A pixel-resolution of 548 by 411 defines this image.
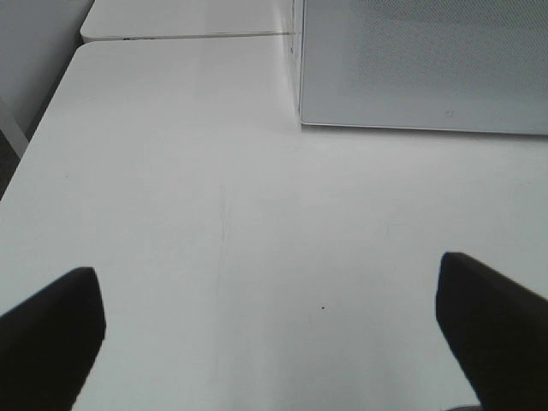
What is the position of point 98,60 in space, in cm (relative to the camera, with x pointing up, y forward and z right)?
(20.3, 68.3, -27.8)

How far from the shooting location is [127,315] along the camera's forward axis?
15.13 inches

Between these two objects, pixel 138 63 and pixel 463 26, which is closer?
pixel 463 26

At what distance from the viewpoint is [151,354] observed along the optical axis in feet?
1.181

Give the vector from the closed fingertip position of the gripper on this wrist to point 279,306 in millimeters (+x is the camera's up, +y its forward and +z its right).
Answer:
(-78, 264, 7)

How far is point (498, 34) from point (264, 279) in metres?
0.354

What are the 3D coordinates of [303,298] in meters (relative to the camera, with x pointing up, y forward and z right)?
(-0.103, 0.390, 0.029)

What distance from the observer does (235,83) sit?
0.629m

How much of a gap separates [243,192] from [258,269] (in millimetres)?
103

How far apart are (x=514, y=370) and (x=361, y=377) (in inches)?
10.94

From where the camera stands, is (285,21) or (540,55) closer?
(540,55)

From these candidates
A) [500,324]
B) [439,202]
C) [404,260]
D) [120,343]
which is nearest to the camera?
[500,324]

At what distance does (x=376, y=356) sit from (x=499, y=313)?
28.5 centimetres

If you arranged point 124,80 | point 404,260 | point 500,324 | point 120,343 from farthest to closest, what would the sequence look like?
point 124,80
point 404,260
point 120,343
point 500,324

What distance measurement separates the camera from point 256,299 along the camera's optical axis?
1.282 ft

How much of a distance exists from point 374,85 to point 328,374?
31.8cm

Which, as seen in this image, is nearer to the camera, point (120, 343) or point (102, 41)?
point (120, 343)

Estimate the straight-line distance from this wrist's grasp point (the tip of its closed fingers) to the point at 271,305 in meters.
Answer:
0.276

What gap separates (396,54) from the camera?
46.5 centimetres

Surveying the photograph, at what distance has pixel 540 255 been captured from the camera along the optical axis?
1.350 feet

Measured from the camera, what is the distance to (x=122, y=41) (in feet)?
2.369

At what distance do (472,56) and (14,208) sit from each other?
0.534m

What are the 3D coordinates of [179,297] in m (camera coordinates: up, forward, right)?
(-0.103, 0.395, -0.087)

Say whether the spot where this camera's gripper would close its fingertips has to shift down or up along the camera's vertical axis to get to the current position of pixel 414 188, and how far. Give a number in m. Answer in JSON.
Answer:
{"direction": "up", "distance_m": 0.029}

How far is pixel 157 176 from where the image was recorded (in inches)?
19.79

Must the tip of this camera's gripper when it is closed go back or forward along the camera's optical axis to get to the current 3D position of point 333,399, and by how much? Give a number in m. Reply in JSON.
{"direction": "forward", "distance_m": 0.210}

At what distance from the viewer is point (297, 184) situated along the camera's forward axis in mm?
487
